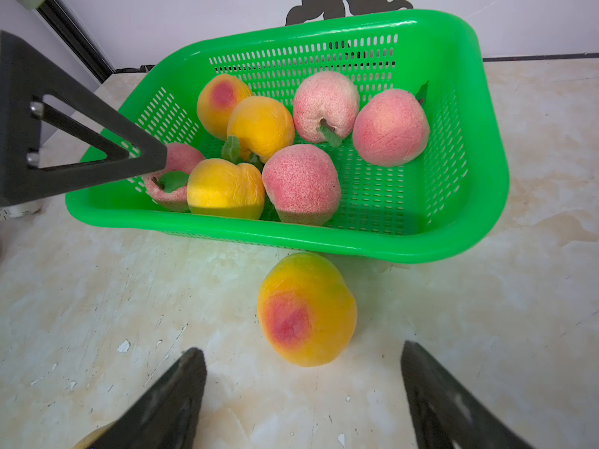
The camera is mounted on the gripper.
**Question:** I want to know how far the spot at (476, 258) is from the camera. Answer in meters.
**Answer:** 0.224 m.

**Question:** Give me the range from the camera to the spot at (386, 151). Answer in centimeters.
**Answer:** 24.7 cm.

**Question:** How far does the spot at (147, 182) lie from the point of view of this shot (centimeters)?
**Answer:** 27.3 cm.

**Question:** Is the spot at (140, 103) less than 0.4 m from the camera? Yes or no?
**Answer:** Yes.

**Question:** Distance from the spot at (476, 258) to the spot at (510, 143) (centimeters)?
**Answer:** 13.9 cm.

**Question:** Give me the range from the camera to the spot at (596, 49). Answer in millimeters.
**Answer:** 321 mm.

